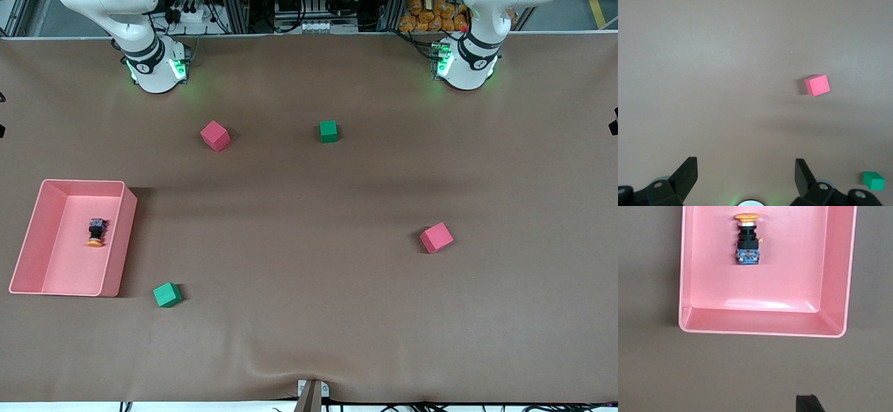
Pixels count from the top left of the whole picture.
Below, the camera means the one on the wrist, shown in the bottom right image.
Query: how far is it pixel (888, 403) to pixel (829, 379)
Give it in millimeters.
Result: About 114 mm.
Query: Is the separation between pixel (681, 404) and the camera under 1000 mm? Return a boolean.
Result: True
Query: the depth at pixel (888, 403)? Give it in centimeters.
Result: About 73.1 cm.
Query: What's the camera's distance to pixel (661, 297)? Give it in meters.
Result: About 0.643 m.
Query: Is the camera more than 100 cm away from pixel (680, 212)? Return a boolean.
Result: False
